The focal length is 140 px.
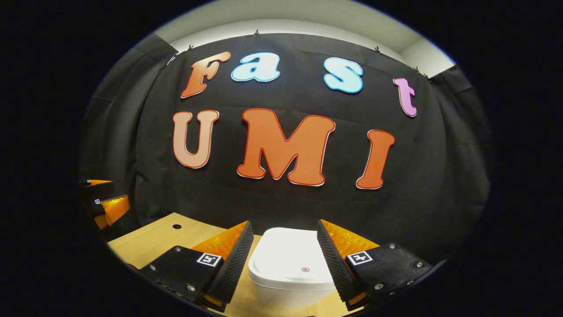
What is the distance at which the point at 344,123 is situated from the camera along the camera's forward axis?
1.580ft

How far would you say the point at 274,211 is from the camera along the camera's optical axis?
22.68 inches

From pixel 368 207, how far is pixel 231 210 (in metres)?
0.657

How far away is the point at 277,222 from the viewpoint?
1.939 ft

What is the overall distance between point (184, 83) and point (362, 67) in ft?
2.992

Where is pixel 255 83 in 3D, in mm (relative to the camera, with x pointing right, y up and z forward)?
(-112, 365, 478)

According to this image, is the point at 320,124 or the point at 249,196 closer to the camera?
the point at 320,124

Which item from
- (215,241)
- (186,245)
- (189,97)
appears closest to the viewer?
(215,241)

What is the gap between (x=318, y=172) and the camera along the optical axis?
1.704 ft

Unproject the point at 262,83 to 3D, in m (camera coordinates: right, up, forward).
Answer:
(-0.083, 0.361, 0.477)

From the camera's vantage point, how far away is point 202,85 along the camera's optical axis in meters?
0.491

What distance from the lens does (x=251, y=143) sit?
512 millimetres

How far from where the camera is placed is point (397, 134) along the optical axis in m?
0.467

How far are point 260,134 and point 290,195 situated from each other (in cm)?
29.5

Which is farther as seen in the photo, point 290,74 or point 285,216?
point 285,216

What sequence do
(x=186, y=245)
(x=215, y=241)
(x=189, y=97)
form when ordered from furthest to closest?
1. (x=189, y=97)
2. (x=186, y=245)
3. (x=215, y=241)

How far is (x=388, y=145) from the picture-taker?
482mm

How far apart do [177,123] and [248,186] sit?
0.510 metres

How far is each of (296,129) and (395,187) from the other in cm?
58.5

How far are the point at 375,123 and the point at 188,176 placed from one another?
2.963 ft

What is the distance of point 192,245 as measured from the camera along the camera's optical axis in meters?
0.432

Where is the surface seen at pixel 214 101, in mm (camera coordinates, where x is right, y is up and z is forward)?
(-293, 297, 496)
